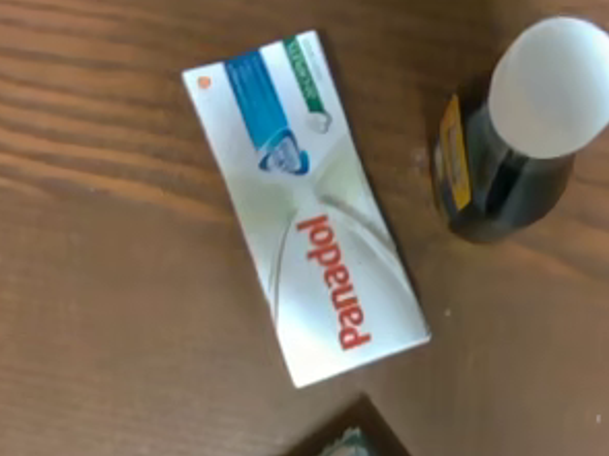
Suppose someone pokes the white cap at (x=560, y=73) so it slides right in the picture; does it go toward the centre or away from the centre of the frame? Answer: away from the centre
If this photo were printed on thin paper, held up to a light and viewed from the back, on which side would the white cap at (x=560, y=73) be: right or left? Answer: left
